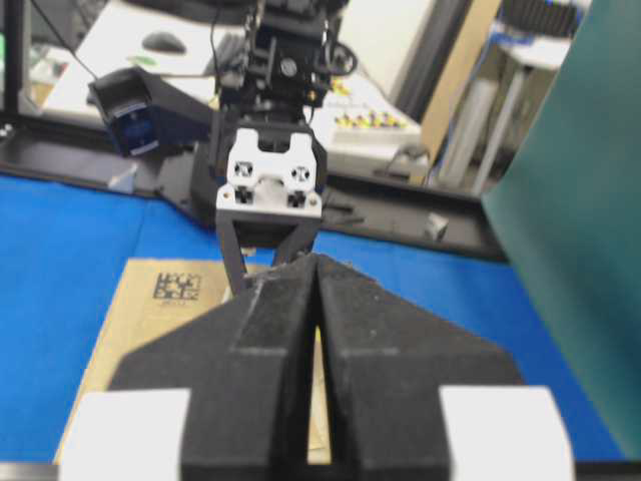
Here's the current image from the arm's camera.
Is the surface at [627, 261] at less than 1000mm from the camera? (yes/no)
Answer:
Yes.
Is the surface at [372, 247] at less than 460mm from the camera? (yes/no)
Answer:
No.
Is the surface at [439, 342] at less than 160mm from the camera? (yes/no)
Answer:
Yes.
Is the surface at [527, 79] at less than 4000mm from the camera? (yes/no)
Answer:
Yes.
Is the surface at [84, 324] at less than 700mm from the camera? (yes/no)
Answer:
Yes.
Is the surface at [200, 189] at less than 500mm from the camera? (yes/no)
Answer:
No.
